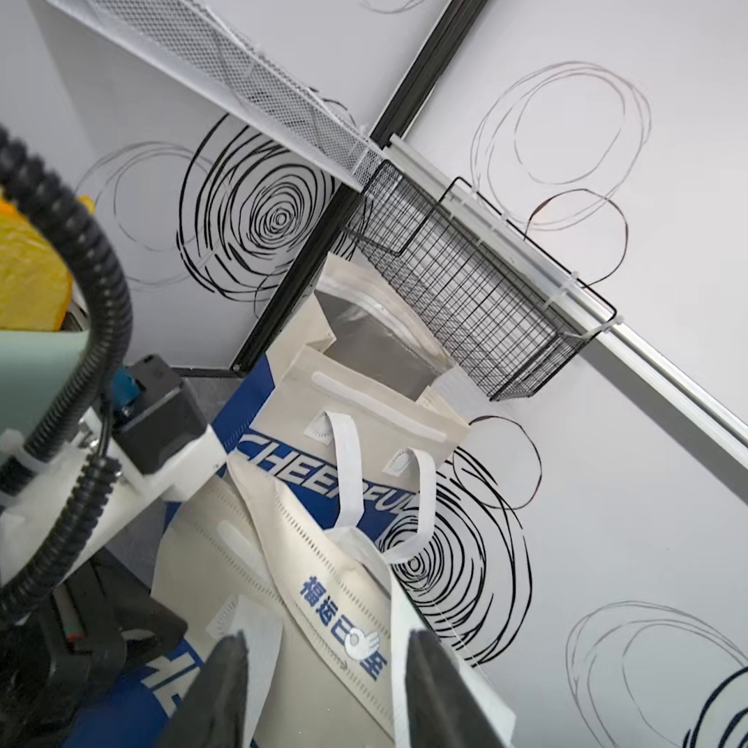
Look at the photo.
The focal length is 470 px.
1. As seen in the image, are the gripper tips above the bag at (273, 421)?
No.
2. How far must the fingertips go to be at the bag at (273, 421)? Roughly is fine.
0.29 m.
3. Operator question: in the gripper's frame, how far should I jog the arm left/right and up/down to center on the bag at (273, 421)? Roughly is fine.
Left 0.05 m / down 0.11 m.
